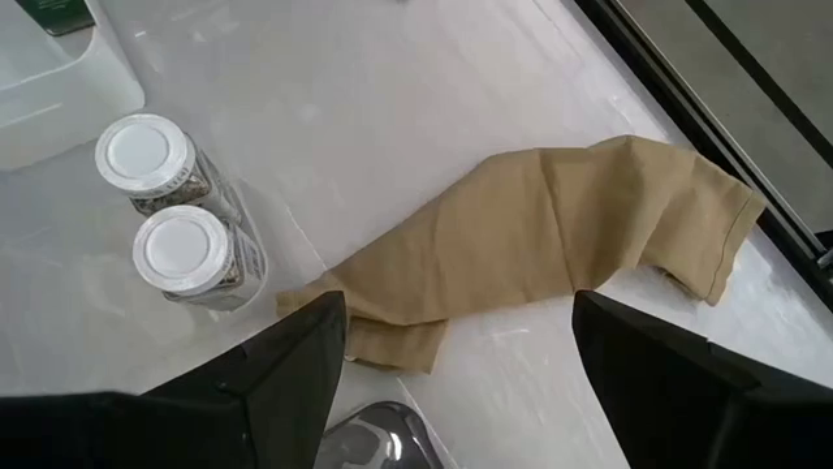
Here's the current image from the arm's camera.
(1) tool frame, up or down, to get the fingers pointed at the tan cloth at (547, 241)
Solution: down
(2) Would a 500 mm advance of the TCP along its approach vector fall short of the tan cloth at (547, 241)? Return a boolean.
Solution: false
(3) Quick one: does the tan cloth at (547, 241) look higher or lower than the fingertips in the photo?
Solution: higher
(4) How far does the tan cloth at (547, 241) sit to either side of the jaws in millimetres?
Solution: right 91 mm
